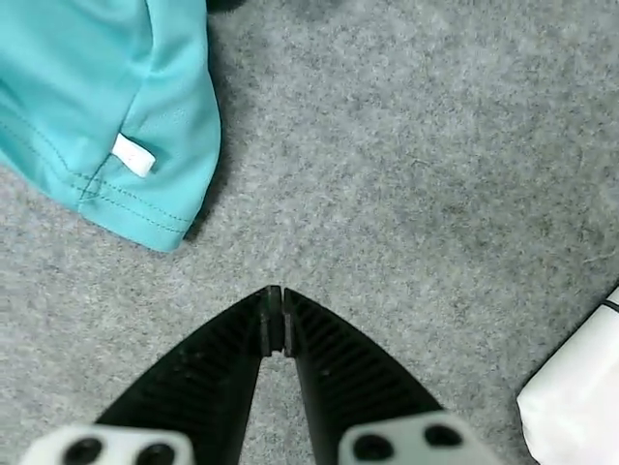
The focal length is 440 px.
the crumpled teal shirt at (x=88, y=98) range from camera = 17.8 centimeters
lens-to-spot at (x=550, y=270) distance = 23.2 centimeters
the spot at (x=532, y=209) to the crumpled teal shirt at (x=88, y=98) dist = 21.3 centimeters
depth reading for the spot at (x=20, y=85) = 18.1 centimeters
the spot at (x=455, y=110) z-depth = 21.4 centimeters
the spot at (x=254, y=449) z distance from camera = 25.7 centimeters
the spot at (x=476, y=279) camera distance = 23.3 centimeters
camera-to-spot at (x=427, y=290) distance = 23.4 centimeters
